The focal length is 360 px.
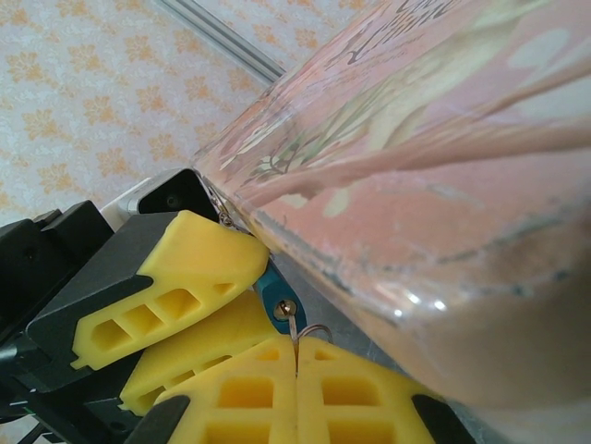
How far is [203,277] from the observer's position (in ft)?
0.348

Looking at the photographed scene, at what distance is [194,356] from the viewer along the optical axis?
0.116m

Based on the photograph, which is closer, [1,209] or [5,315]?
[5,315]

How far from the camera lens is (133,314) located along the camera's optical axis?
106mm

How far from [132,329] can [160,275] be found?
0.021m

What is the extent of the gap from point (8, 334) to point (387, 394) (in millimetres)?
127

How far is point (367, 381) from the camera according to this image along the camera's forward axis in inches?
2.78

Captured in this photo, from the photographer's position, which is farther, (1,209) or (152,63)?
(152,63)

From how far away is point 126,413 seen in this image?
4.81 inches

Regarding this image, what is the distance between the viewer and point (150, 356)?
0.119 metres

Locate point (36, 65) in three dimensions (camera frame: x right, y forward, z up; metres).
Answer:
(-0.449, 0.611, 0.262)

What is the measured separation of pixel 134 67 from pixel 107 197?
0.821 ft

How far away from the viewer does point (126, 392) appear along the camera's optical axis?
0.117m

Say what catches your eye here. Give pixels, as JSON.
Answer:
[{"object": "thin silver key", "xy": [295, 339]}]

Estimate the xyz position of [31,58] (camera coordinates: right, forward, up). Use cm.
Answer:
(-45.5, 60.9, 27.2)

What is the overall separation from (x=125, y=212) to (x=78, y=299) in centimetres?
10.2

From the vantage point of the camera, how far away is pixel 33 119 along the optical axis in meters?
0.610

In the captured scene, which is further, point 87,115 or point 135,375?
point 87,115
